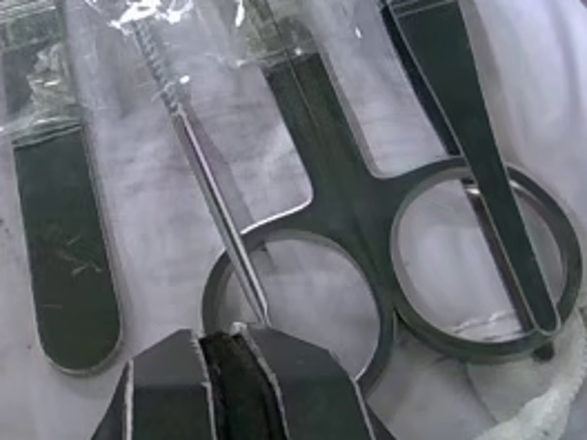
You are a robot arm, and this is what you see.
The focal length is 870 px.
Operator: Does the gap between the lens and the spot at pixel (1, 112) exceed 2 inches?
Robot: Yes.
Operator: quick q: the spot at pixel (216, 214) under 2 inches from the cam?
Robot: No.
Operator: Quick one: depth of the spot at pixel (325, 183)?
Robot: The range from the camera to the spot at pixel (325, 183) is 4.5 inches.
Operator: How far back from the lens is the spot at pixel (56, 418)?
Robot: The camera is separated from the spot at pixel (56, 418) by 3.9 inches.
